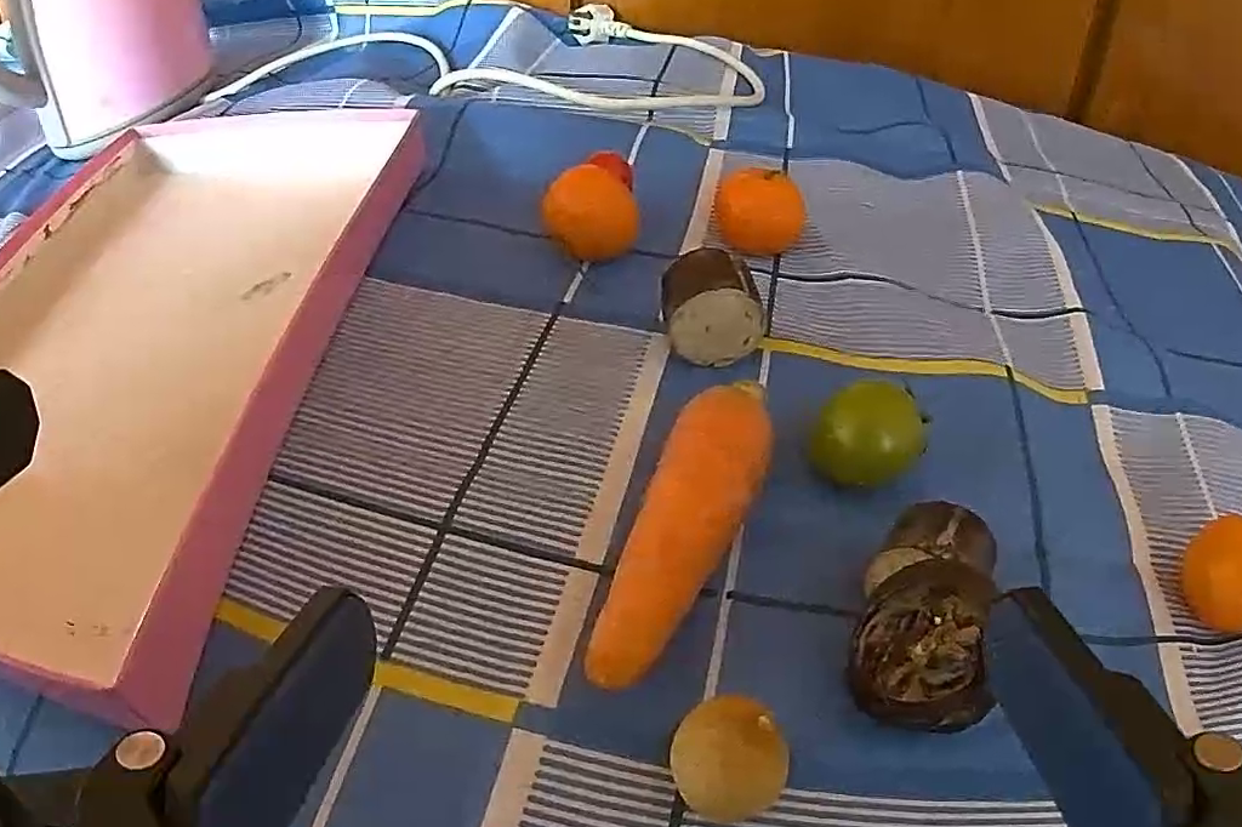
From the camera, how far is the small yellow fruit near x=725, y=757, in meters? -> 0.136 m.
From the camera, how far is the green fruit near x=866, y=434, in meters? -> 0.205 m.
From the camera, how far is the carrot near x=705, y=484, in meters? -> 0.188 m.
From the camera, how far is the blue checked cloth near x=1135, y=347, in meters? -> 0.275 m.
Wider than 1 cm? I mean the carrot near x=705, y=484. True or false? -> True.
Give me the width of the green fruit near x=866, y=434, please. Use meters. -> 0.035 m.
